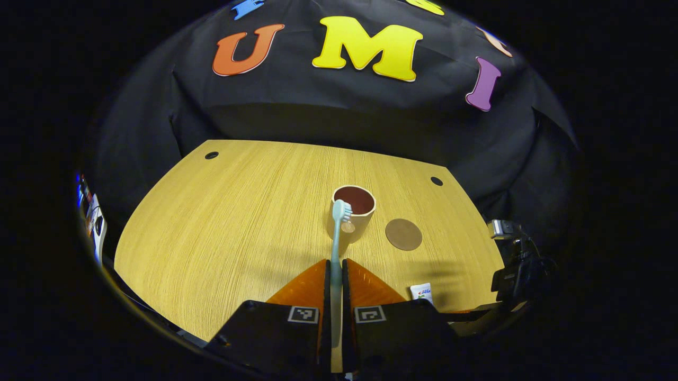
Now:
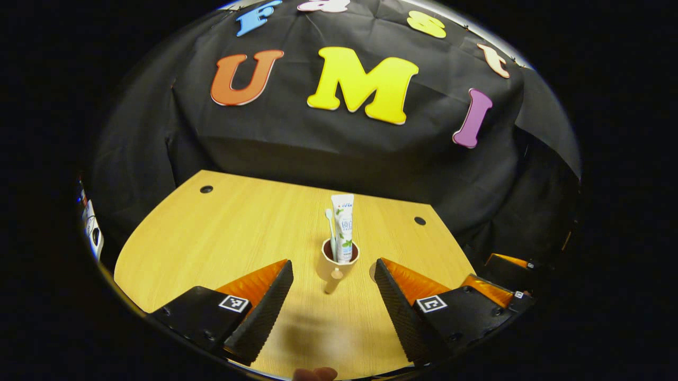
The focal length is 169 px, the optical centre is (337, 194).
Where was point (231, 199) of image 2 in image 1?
[237, 162]
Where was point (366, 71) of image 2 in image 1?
[370, 35]
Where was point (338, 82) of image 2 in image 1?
[342, 45]
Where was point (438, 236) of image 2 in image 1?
[456, 198]
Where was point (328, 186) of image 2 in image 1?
[338, 145]
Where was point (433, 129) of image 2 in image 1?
[445, 88]
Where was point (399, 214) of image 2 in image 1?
[415, 173]
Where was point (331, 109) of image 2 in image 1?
[337, 68]
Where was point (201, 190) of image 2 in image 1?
[206, 157]
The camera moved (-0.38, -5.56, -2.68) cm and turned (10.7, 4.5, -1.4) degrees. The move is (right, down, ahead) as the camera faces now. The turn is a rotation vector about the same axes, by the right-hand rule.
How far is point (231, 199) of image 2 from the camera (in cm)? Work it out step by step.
In image 1: (237, 162)
Lens distortion: too large to triangulate
Estimated depth: about 47.2 cm
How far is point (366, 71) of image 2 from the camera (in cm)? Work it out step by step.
In image 1: (370, 35)
Lens distortion: too large to triangulate
Estimated depth: about 40.5 cm
